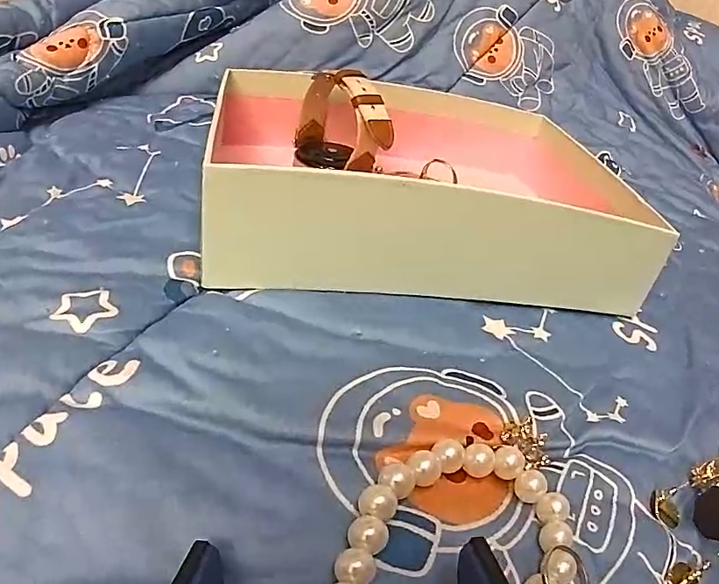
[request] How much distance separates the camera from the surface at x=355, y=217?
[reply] 18.4 cm
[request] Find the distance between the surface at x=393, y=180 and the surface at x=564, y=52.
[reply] 37.7 cm
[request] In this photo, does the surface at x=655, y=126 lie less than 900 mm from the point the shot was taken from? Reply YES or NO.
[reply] YES
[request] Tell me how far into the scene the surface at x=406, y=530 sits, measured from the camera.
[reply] 12.4 cm
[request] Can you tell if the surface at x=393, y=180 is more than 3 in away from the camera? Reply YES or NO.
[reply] YES
